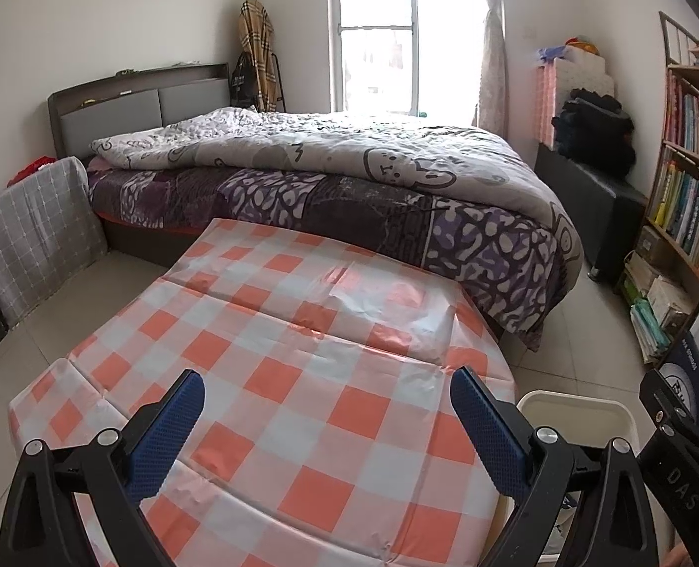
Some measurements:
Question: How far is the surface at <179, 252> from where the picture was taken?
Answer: 915 millimeters

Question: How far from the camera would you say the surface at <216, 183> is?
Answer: 743 millimeters

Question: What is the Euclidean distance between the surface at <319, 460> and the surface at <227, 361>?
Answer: 182 millimeters

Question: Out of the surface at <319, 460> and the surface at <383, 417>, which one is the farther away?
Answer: The surface at <383, 417>

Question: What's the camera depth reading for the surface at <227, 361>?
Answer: 372 millimeters

